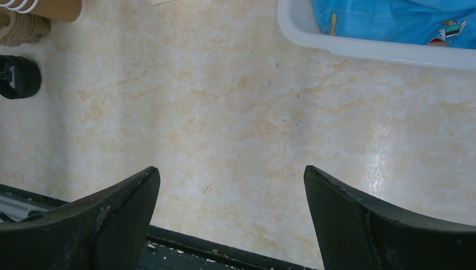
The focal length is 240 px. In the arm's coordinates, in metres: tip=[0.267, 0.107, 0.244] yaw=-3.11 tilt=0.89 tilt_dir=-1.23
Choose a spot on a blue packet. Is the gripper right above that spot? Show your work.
Blue packet: pixel (393, 19)
Going straight down, the gripper lands at: (287, 146)
Gap right in the picture ≈ 0.122 m
Gap up in the picture ≈ 0.146 m
Picture right, in the arm's axes = (cos(yaw), sin(yaw)) = (cos(-3.11), sin(-3.11)) = (-1.000, -0.032)
Picture up, in the arm's axes = (-sin(yaw), cos(yaw)) = (0.032, -1.000)
Move = gap right × picture right + gap up × picture up = 0.122 × (-1.000, -0.032) + 0.146 × (0.032, -1.000) = (-0.117, -0.150) m
Goal = tip + move = (0.267, 0.107) + (-0.117, -0.150) = (0.150, -0.043) m
Distance to move = √((-0.117)² + (-0.150)²) = 0.190 m
Lined up (within 0.02 m)? 0.190 ≥ 0.02, so no
